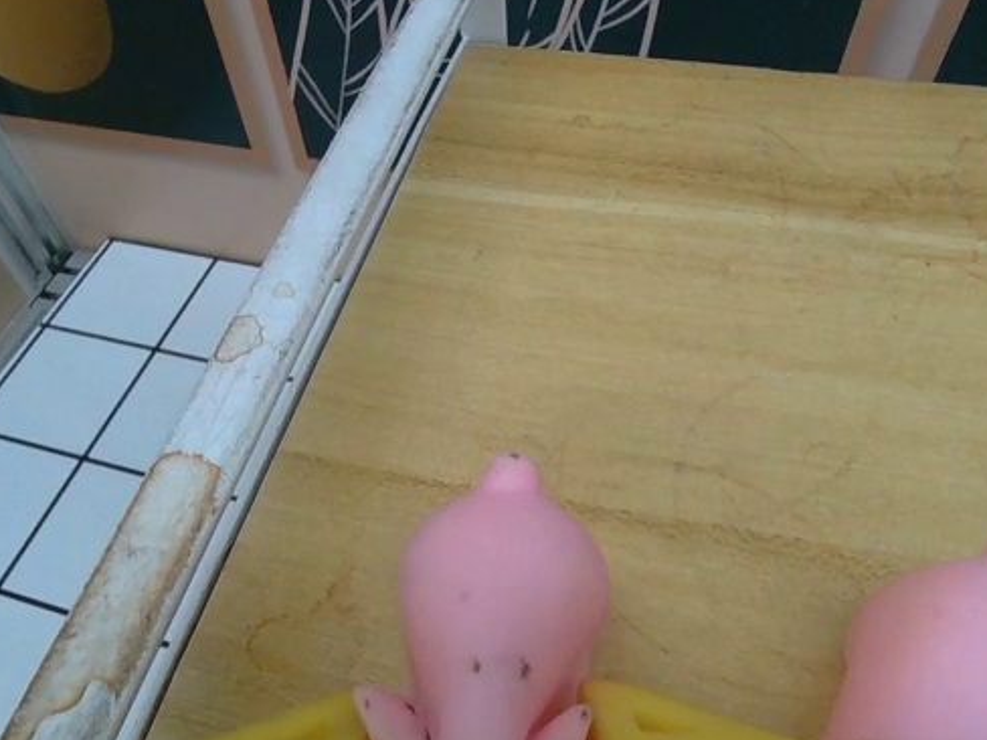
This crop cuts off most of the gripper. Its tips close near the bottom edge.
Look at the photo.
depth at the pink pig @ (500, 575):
88mm
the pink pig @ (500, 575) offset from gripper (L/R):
2mm right
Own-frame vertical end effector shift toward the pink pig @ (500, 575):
up
